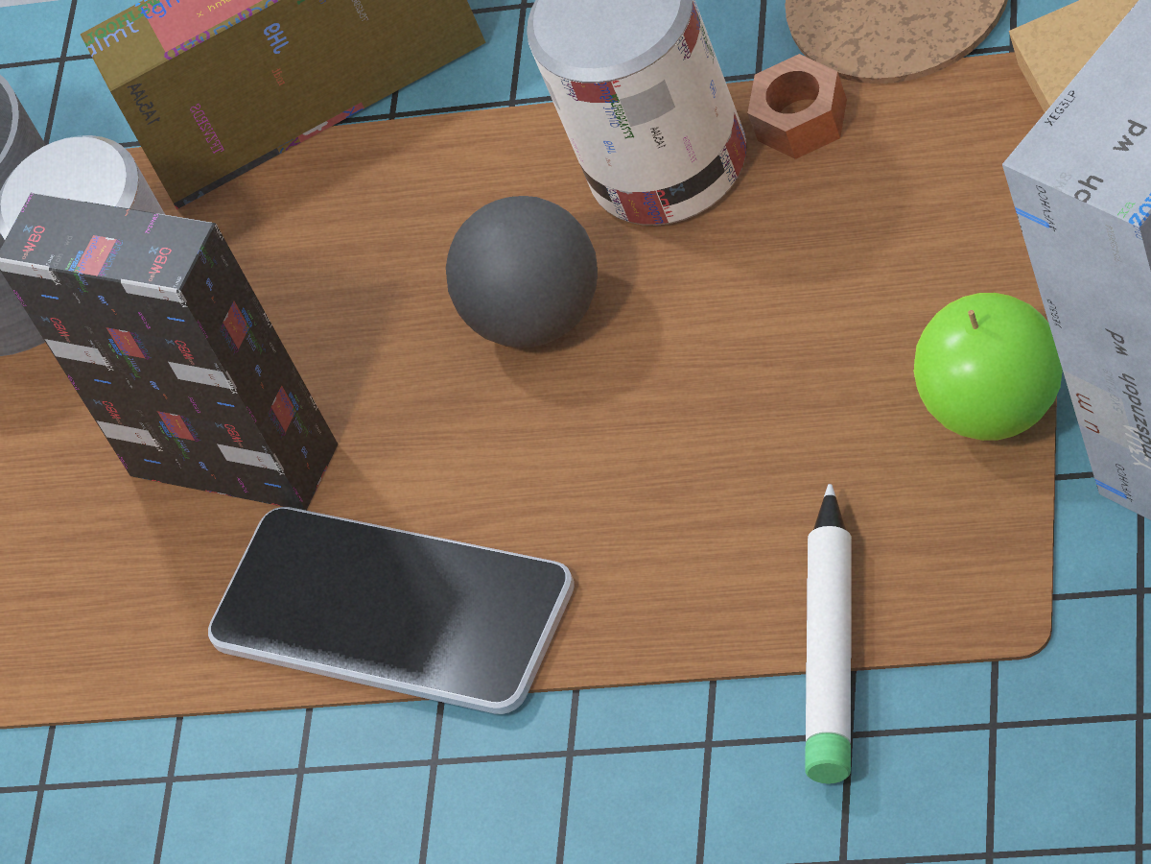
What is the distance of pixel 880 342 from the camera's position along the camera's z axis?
173.8 cm

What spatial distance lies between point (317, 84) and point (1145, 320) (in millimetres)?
505

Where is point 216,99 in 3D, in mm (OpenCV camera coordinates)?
(-165, -153, 1853)

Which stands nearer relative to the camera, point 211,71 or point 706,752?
point 706,752

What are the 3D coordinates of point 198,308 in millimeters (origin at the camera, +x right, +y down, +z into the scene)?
(-155, -51, 1656)

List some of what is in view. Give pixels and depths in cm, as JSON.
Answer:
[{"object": "can", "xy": [641, 104], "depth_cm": 173.7}, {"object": "box", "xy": [168, 348], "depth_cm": 168.7}]

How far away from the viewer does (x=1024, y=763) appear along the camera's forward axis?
1603 mm

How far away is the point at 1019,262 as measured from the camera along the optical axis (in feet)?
5.717

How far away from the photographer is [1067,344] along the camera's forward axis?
1.574m

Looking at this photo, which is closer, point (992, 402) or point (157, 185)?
point (992, 402)

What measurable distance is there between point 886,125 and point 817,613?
0.881 ft

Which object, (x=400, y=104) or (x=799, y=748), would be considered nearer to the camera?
(x=799, y=748)

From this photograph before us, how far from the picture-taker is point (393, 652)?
5.588 feet

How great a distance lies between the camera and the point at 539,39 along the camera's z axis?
1.741m

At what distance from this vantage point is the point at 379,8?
1.855m

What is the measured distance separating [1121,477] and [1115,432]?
3.5cm

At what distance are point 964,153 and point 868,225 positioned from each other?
55mm

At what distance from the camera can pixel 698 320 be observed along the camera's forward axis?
1772mm
